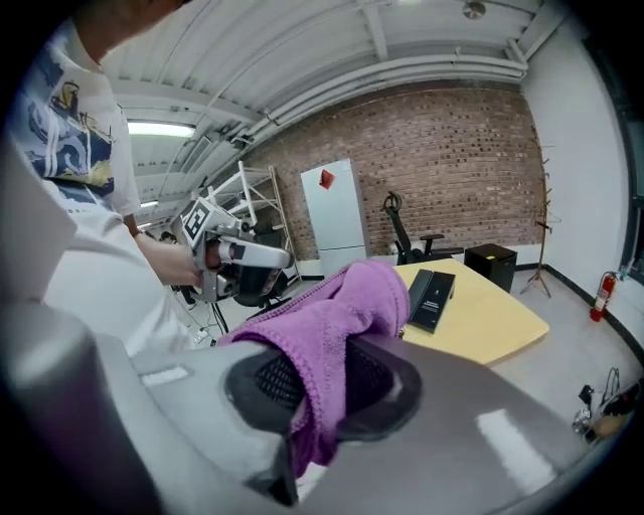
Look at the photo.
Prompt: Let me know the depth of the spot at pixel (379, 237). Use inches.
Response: 72.4 inches

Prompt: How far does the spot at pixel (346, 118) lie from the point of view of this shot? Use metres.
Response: 1.469 metres

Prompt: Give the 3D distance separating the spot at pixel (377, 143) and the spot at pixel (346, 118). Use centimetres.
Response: 51.5 centimetres

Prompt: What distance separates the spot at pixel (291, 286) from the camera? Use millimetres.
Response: 2359 millimetres

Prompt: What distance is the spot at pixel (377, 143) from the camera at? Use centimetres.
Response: 146.6 centimetres

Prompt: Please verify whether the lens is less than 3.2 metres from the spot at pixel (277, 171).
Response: Yes

